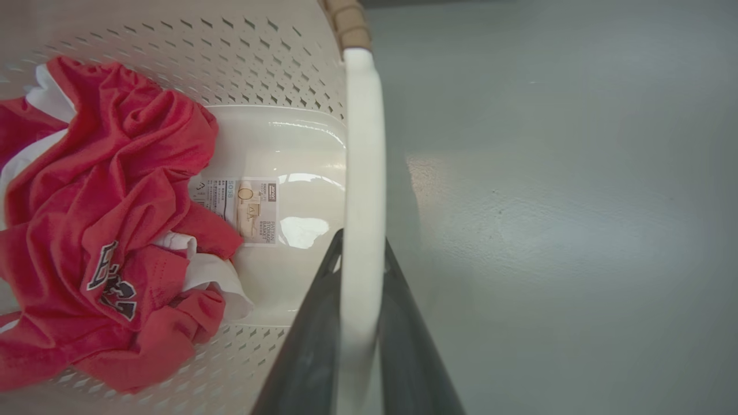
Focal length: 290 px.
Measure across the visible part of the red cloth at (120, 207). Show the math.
Actual size ≈ 20.7 cm
Edge pixels: (120, 390), (121, 65)
Apparent size = √((121 − 120)² + (390 − 65)²) = 325 px
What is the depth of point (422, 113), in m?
0.223
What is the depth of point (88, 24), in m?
0.152
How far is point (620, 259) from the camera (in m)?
0.201
